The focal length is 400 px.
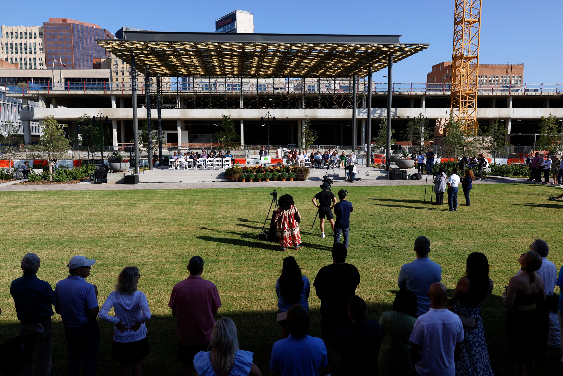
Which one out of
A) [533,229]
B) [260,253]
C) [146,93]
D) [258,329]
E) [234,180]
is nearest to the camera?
[258,329]

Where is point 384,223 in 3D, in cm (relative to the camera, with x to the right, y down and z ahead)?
(338, 118, 1318)

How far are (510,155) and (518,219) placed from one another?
34.4 meters

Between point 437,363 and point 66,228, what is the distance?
1199 cm

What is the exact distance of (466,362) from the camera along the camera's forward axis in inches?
167

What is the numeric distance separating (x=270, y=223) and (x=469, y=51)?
60.0 m

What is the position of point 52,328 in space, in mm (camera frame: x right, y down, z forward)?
(-3379, 2073, 5918)

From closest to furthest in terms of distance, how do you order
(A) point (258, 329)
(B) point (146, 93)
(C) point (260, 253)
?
(A) point (258, 329) < (C) point (260, 253) < (B) point (146, 93)

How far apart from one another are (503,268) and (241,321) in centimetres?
592

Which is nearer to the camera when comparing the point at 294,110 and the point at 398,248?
the point at 398,248

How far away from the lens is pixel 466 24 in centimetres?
5984

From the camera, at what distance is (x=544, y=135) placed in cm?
3369

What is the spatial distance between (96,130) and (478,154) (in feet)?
115

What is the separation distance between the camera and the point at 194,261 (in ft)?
14.8

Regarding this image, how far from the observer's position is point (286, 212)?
9.86 meters

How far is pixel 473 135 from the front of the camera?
32844mm

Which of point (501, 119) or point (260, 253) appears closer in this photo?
point (260, 253)

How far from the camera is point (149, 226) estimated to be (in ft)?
42.5

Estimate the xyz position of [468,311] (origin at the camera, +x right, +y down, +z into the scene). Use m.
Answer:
(2.04, 1.34, 4.36)

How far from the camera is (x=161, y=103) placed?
178 ft

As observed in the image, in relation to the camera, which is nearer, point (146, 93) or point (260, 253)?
point (260, 253)

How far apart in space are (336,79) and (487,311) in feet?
182

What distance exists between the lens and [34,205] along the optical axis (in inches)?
666
